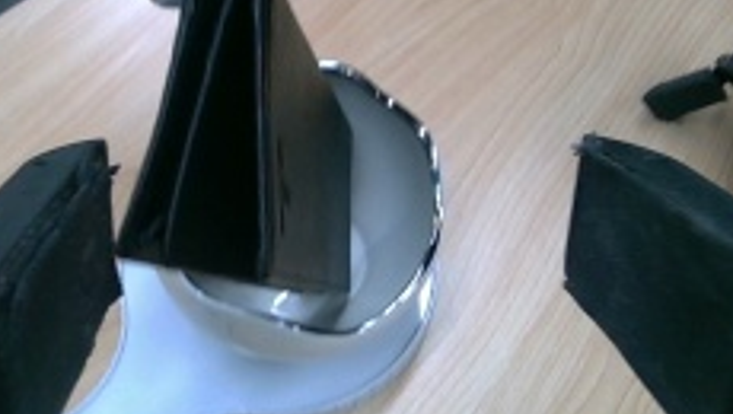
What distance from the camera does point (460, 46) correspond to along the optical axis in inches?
18.66

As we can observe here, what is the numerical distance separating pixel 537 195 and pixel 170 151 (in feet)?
0.915

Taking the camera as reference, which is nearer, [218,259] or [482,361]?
[218,259]

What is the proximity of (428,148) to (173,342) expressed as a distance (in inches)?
6.15

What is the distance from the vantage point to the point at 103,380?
0.327 metres

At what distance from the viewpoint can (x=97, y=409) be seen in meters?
0.320

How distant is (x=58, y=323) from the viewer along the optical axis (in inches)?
3.12

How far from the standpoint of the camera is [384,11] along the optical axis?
1.603ft

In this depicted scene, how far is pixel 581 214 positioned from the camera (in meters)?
0.105

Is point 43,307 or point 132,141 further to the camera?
point 132,141

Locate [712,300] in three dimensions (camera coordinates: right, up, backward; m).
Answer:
(0.036, -0.010, -0.080)

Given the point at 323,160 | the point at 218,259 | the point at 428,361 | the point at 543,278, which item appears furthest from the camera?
the point at 543,278

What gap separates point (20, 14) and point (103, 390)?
302 millimetres

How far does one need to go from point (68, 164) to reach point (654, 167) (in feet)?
0.249

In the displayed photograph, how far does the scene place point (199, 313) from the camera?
0.925 feet

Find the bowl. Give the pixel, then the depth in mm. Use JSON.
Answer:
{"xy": [393, 240], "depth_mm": 353}

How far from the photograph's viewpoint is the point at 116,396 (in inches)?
12.75

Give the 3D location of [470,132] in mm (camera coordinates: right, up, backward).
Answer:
(62, 47, -434)
